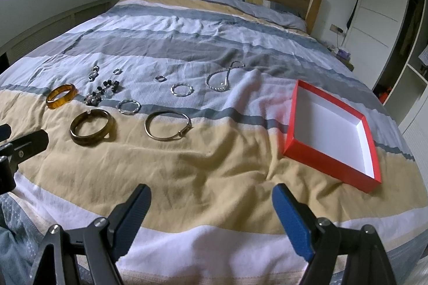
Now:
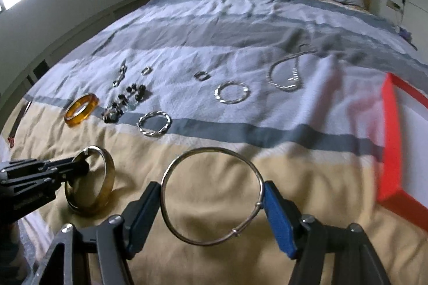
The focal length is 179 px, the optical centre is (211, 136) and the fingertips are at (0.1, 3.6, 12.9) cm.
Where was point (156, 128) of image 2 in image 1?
[130, 109]
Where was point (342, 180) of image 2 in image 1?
[254, 139]
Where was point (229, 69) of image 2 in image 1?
[180, 75]
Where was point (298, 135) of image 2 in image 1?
[226, 113]
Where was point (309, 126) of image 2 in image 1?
[234, 108]
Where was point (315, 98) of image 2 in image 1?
[238, 96]
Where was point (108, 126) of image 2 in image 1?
[90, 107]
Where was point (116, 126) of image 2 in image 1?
[98, 108]
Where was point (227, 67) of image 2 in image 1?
[178, 74]
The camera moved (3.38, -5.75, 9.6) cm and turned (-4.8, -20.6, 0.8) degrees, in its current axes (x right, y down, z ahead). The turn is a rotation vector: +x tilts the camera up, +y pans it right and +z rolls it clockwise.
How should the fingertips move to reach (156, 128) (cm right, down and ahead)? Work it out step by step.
Same point in image 1: (130, 109)
Lens distortion: too large to triangulate
Depth ≈ 20.0 cm
Right of the camera ≈ -6.4 cm
Down from the camera ≈ -0.9 cm
From the fingertips = (right, down, depth) - fingertips = (-6.4, -0.9, 20.0) - (0.1, 3.6, 12.9) = (-6.5, -4.5, 7.1) cm
Between the fingers? no
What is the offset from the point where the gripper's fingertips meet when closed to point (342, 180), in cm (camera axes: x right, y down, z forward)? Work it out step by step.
Same point in image 1: (254, 139)
Lens distortion: too large to triangulate
Depth ≈ 12.5 cm
Right of the camera ≈ 11.8 cm
Down from the camera ≈ 4.0 cm
From the fingertips = (right, down, depth) - fingertips = (11.8, 4.0, 12.5) - (0.1, 3.6, 12.9) = (11.7, 0.4, -0.4) cm
Between the fingers? no
